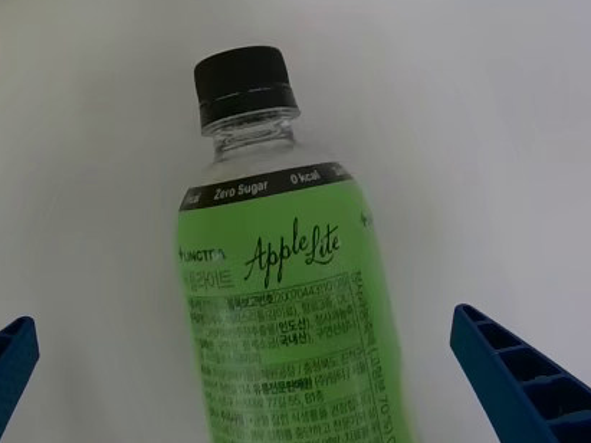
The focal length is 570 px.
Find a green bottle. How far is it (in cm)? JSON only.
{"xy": [298, 378], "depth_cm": 14.7}
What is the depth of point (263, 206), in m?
0.152
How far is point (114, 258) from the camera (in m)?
0.211
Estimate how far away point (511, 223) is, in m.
0.217
